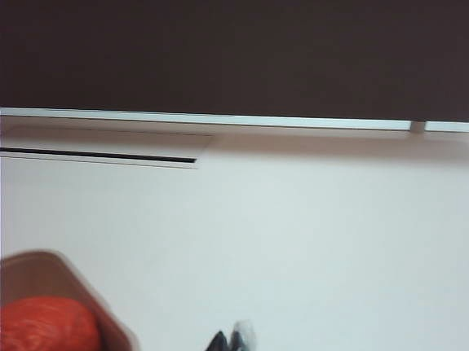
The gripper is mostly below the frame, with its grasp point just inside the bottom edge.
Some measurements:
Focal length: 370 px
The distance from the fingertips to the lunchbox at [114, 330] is 18.0 cm.
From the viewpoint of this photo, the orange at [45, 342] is 21.3 cm away.
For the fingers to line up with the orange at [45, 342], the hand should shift 11.9 cm left.
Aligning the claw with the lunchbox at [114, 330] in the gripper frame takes 9.2 cm left and 12.1 cm down.
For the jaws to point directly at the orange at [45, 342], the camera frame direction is down.
